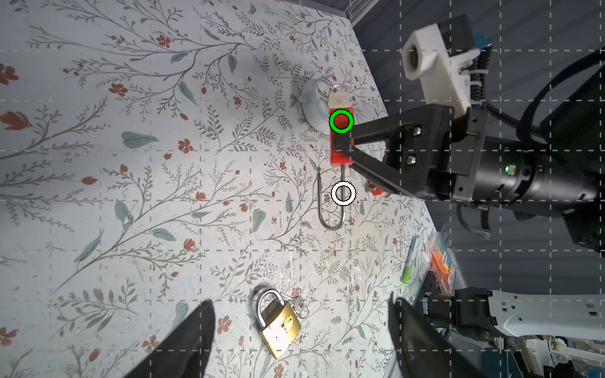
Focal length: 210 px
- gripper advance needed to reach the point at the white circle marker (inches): 12.1
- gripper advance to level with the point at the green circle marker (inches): 5.1
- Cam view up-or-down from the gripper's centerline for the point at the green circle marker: up
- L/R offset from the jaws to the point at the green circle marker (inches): 1.4 right
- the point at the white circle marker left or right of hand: right
